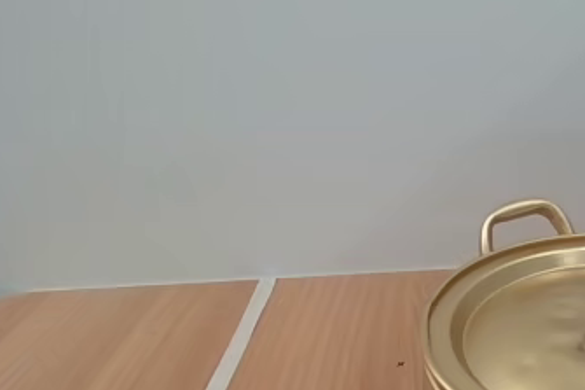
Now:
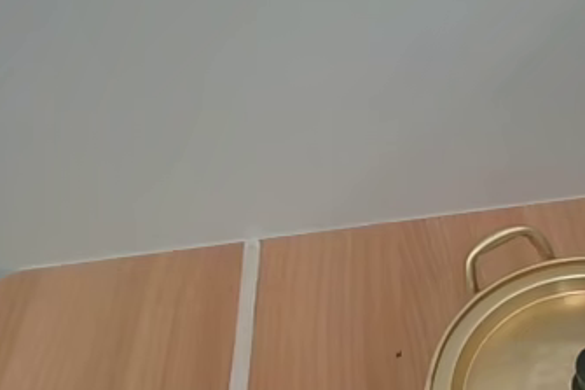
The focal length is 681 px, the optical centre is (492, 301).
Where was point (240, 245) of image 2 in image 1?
[254, 282]
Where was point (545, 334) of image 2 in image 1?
[563, 284]
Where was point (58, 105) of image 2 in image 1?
[117, 97]
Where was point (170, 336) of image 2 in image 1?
[160, 343]
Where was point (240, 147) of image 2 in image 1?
[275, 162]
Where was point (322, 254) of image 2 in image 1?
[336, 291]
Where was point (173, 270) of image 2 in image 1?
[182, 297]
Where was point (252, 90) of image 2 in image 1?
[297, 98]
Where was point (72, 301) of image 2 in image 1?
[71, 315]
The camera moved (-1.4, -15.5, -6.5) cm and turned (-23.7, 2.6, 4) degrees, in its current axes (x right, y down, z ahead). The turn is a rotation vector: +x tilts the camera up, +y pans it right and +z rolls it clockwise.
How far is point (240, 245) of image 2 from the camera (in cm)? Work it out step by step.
Same point in image 1: (254, 282)
Lens distortion: small
With the camera's turn undone = (254, 282) rotated by (23.7, -2.6, -4) degrees = (181, -3)
Parallax in y = -3 - 245 = -248 px
Pixels from centre = -3 - 301 = -304 px
Depth = (focal length * move down - pixels from centre * move ahead) / parallax = (681 * (-15.5) - (-304) * (-6.5)) / (-248) = (-10555.5 - 1976) / (-248) = -12531.5 / (-248) = 50.5 cm
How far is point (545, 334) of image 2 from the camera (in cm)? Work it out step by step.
Same point in image 1: (563, 284)
Lens distortion: small
With the camera's turn undone = (563, 284) rotated by (23.7, -2.6, -4) degrees = (525, -22)
Parallax in y = -22 - 334 = -356 px
Pixels from centre = -22 - 301 = -323 px
Depth = (focal length * move down - pixels from centre * move ahead) / parallax = (681 * (-15.5) - (-323) * (-6.5)) / (-356) = (-10555.5 - 2099.5) / (-356) = -12655 / (-356) = 35.5 cm
